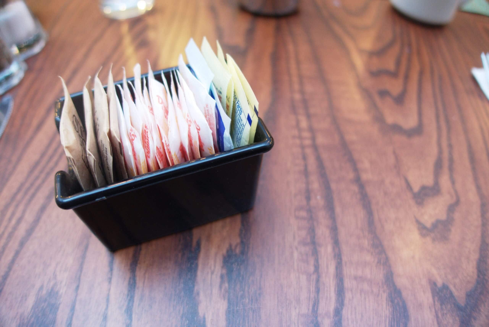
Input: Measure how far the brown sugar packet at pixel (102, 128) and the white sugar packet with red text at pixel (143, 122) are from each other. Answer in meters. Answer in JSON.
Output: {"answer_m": 0.019}
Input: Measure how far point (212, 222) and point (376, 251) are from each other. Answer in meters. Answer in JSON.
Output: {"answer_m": 0.098}
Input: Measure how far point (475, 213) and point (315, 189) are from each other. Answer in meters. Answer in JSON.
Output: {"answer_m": 0.100}
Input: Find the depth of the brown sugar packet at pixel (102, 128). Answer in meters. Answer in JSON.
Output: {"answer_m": 0.169}
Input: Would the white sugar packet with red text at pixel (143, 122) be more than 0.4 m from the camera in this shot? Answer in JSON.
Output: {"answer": false}
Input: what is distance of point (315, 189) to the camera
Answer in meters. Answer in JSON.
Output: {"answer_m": 0.233}
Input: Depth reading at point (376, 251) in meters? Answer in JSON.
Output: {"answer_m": 0.205}
